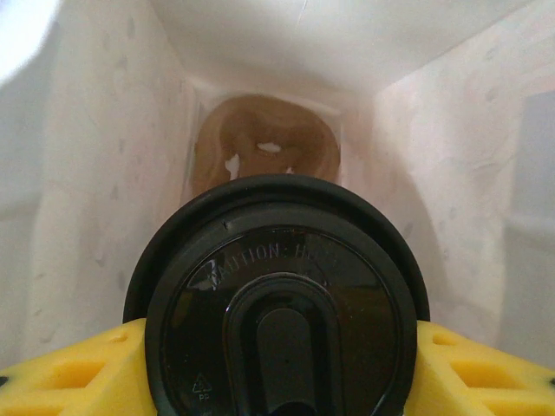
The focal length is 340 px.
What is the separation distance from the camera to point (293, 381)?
76mm

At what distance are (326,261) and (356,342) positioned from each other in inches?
0.79

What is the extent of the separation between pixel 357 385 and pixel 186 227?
2.21 inches

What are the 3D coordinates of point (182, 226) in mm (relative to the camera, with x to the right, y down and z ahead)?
(-24, 4, 88)

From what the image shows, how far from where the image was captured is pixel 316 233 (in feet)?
0.261

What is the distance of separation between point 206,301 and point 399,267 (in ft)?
0.166

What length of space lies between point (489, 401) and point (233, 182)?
0.068 meters

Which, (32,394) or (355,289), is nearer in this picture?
(32,394)

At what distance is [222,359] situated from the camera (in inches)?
3.03

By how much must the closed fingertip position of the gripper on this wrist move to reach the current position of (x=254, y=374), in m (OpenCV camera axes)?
(-0.006, 0.001, -0.017)

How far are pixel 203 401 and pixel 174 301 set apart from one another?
0.078ft

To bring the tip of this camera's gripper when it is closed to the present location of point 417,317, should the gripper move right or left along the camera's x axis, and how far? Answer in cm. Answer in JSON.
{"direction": "right", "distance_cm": 3.6}

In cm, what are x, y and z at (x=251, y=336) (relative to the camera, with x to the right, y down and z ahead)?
(-0.6, 2.8, 7.7)

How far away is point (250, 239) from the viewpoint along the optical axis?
7.9 centimetres

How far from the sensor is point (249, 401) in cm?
7.6

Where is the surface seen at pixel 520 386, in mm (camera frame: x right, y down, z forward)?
(45, 33, 63)

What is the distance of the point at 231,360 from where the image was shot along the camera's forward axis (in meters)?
0.077

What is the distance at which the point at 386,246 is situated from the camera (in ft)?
0.301

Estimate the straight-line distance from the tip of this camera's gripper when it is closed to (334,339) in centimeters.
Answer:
2.1

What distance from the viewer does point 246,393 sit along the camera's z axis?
76mm

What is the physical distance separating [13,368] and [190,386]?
0.035 meters

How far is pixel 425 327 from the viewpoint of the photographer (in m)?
0.087

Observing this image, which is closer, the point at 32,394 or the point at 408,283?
the point at 32,394

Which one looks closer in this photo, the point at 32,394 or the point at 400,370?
the point at 32,394
